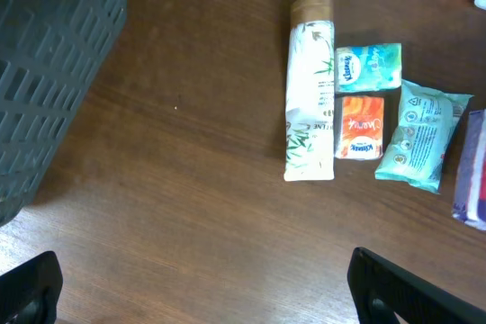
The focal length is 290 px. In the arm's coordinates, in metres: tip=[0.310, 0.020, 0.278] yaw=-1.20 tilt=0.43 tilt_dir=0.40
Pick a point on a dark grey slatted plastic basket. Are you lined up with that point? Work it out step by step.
Dark grey slatted plastic basket: at (13, 53)
Where the gripper would land: (210, 182)
Gap right in the picture ≈ -0.135 m
Gap up in the picture ≈ 0.104 m
Picture right, in the arm's axes = (cos(yaw), sin(yaw)) = (cos(-1.20), sin(-1.20)) = (0.362, -0.932)
Picture up, in the arm's axes = (-sin(yaw), cos(yaw)) = (0.932, 0.362)
Move = gap right * picture right + gap up * picture up = -0.135 * (0.362, -0.932) + 0.104 * (0.932, 0.362) = (0.048, 0.163) m
New position = tip + move = (0.310, 0.020) + (0.048, 0.163) = (0.358, 0.183) m
Distance to move = sqrt(0.048^2 + 0.163^2) = 0.170 m
Lined up (within 0.02 m)? 0.170 >= 0.02, so no
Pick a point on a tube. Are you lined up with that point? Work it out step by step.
Tube: at (310, 58)
Where the gripper would land: (210, 182)
Gap right in the picture ≈ 0.113 m
Gap up in the picture ≈ 0.146 m
Picture right, in the arm's axes = (cos(yaw), sin(yaw)) = (cos(-1.20), sin(-1.20)) = (0.362, -0.932)
Picture up, in the arm's axes = (-sin(yaw), cos(yaw)) = (0.932, 0.362)
Move = gap right * picture right + gap up * picture up = 0.113 * (0.362, -0.932) + 0.146 * (0.932, 0.362) = (0.177, -0.052) m
New position = tip + move = (0.310, 0.020) + (0.177, -0.052) = (0.487, -0.032) m
Distance to move = sqrt(0.177^2 + (-0.052)^2) = 0.184 m
Lined up (within 0.02 m)? 0.184 >= 0.02, so no
